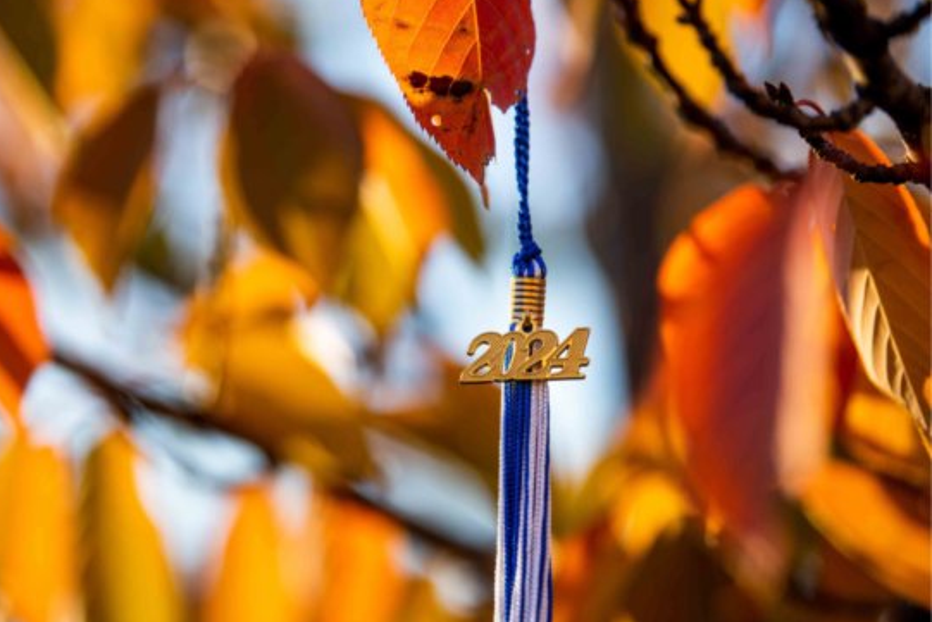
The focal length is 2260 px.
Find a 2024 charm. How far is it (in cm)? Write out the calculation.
Position in the image: (526, 355)
Opposite edges: (462, 371), (586, 348)
Size in the image = sqrt((586 - 462)^2 + (371 - 348)^2) = 126 px
True size ≈ 2.5 cm
Distance from the camera = focal length * true size / size in the image = 2260 * 2.5 / 126 = 44.8 cm
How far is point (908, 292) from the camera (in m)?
0.454
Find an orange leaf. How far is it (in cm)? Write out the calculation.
Position in the image: (750, 355)
Opposite edges: (746, 186), (760, 572)
Size in the image = sqrt((760 - 746)^2 + (572 - 186)^2) = 386 px
True size ≈ 8.6 cm
Distance from the camera = focal length * true size / size in the image = 2260 * 8.6 / 386 = 50.4 cm
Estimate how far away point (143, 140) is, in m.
0.645
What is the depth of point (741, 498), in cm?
50.4
